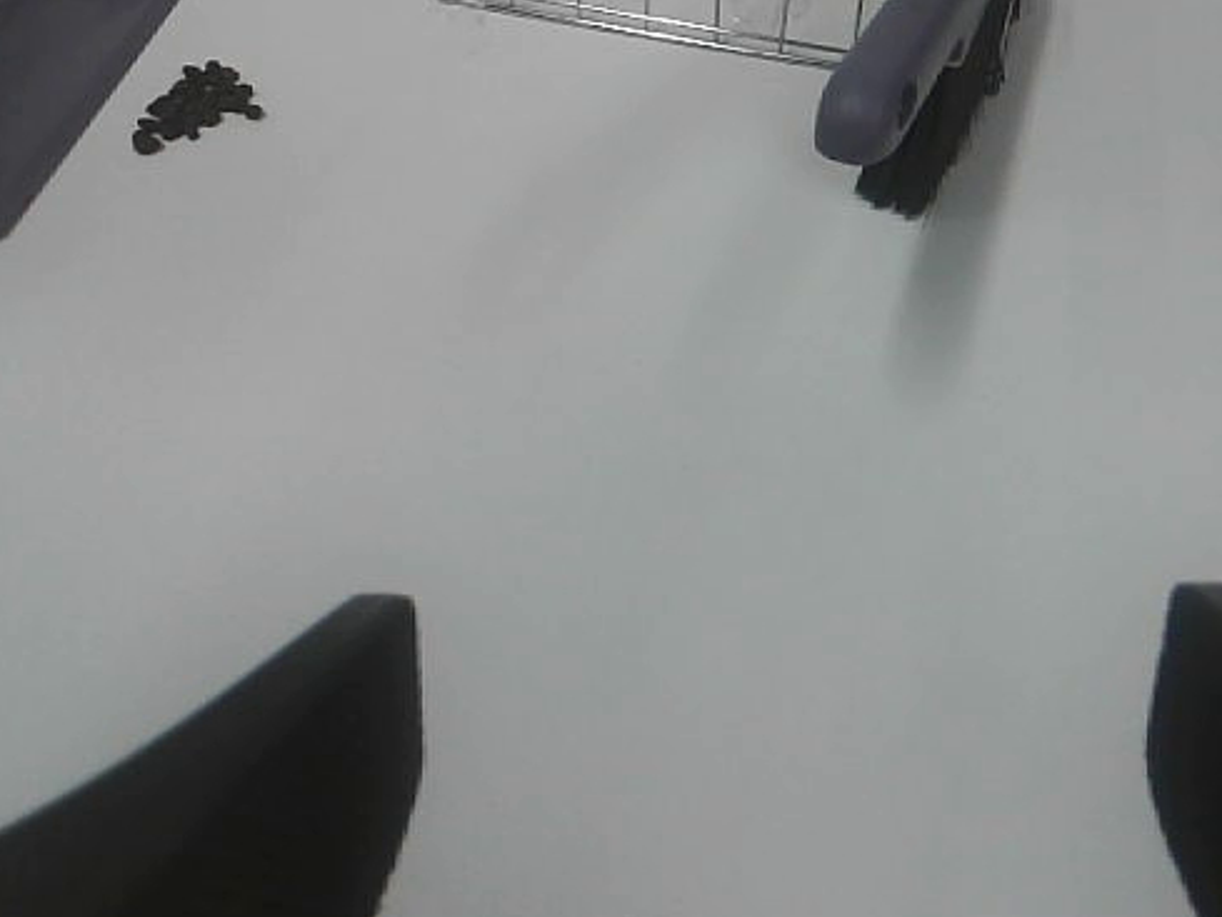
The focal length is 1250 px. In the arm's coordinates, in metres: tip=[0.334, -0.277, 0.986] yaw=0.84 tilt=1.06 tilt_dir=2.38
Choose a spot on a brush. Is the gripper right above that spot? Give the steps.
Brush: at (930, 6)
Going straight down, the gripper lands: below the image
Offset right in the image ≈ 0.068 m
Offset up in the image ≈ 0.333 m
Image right, in the arm's axes = (cos(yaw), sin(yaw)) = (cos(0.84), sin(0.84)) = (0.667, 0.745)
Image up, in the arm's axes = (-sin(yaw), cos(yaw)) = (-0.745, 0.667)
Move = offset right · image right + offset up · image up = 0.068 · (0.667, 0.745) + 0.333 · (-0.745, 0.667) = (-0.203, 0.273) m
Goal = tip + move = (0.334, -0.277) + (-0.203, 0.273) = (0.131, -0.004) m
Length of the move = √((-0.203)² + 0.273²) = 0.340 m
Lined up (within 0.02 m)? 0.340 ≥ 0.02, so no
